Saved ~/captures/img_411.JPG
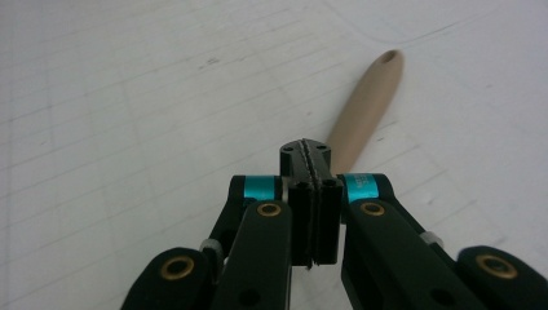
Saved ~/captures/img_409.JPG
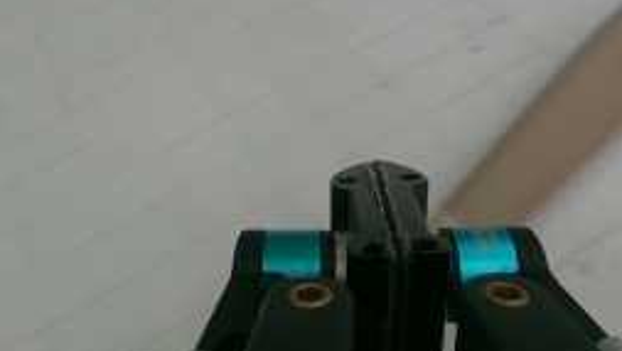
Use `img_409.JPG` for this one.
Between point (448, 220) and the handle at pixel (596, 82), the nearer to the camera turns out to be point (448, 220).
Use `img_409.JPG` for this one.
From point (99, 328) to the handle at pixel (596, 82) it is 15.1 centimetres.
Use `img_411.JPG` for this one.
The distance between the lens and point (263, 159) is 15.7 centimetres.
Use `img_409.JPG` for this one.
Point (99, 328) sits 13.6 centimetres from the camera.
